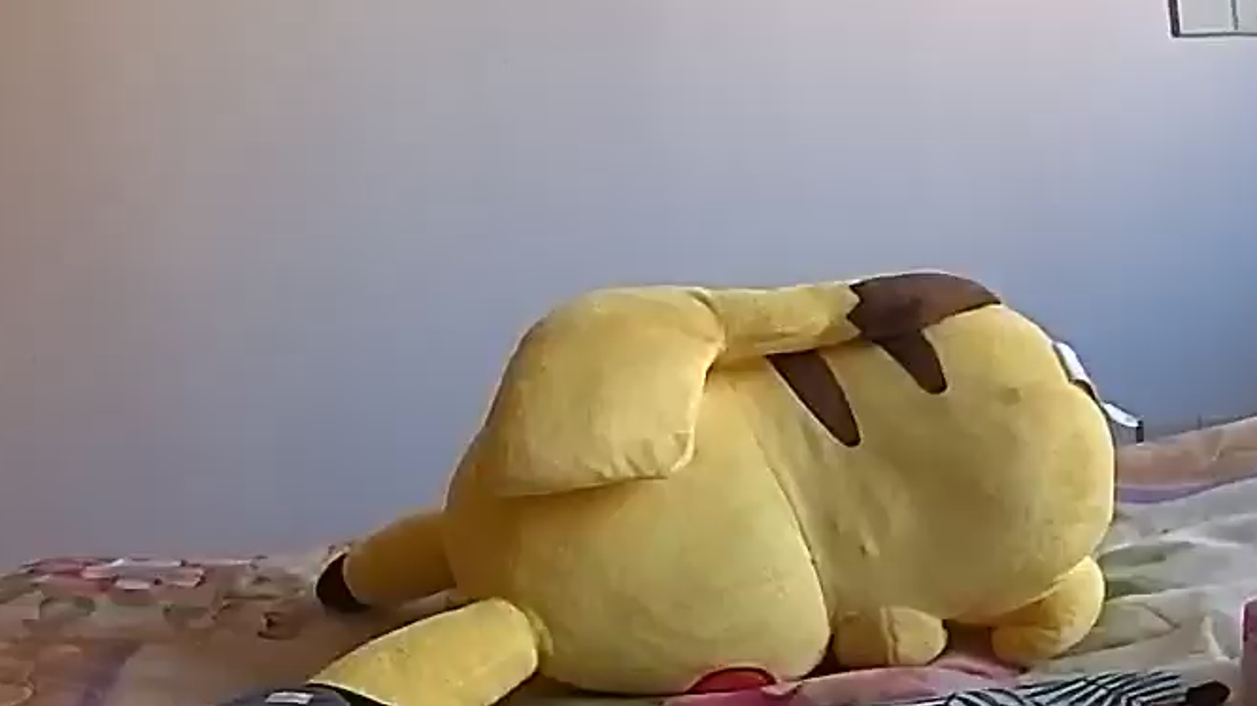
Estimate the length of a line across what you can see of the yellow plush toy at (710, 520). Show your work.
Actual size ~ 21.5 cm
Opposite edges: (678, 289), (732, 669)
Size in pixels = sqrt((732 - 678)**2 + (669 - 289)**2) = 384 px
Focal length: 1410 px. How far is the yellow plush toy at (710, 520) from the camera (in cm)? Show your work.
Depth = focal length * actual size / size in pixels = 1410 * 21.5 / 384 = 78.9 cm
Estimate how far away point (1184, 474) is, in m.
1.038
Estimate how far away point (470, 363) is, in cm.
178.5
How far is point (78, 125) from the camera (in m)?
1.662
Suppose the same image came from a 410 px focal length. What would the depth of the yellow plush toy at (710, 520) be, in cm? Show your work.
Depth = focal length * actual size / size in pixels = 410 * 21.5 / 384 = 23.0 cm
